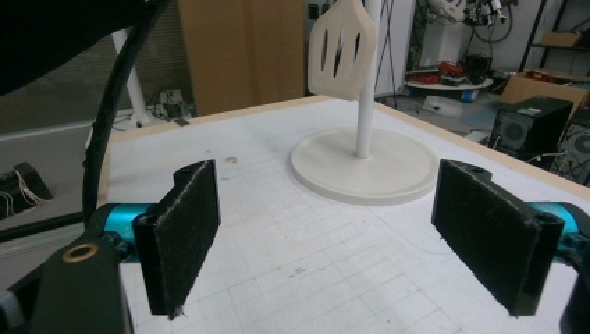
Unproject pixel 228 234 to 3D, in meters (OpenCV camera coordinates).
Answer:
(-0.069, 0.071, 0.317)

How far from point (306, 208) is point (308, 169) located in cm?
7.3

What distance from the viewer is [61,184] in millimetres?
1678

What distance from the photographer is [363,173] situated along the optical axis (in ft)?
1.299

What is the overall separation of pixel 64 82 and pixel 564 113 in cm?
319.9

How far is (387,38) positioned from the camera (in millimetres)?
2301

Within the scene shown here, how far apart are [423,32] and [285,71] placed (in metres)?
1.823

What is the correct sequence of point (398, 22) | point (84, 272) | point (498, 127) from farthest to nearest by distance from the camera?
point (398, 22) > point (498, 127) > point (84, 272)

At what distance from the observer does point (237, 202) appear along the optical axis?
365 mm

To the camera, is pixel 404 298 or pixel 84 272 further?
pixel 404 298

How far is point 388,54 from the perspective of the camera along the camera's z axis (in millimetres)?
2346

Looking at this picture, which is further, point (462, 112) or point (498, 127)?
point (462, 112)

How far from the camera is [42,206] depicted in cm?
149.6

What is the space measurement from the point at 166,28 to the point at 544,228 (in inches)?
102.01

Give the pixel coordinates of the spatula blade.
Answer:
(340, 48)

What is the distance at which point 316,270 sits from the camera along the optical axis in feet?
0.894

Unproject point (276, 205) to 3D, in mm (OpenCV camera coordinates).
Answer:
(-22, 46, 359)

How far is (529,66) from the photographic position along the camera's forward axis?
2.769 m
